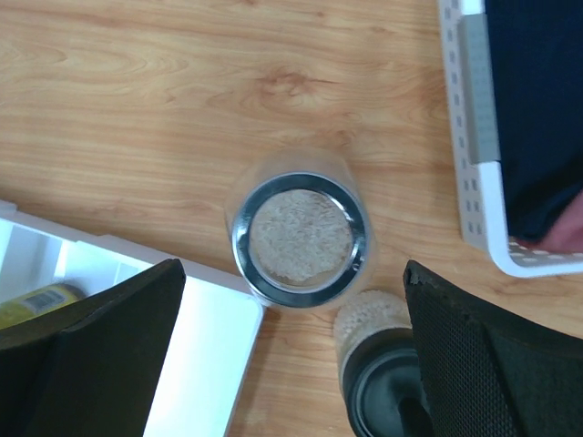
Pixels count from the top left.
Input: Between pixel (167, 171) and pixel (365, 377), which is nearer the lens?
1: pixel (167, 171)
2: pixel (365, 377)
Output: 2
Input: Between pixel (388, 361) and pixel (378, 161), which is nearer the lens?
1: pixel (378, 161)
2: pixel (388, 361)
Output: 2
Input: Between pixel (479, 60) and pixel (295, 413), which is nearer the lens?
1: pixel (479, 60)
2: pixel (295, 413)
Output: 1
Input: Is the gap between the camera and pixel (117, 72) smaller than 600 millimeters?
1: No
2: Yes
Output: 2
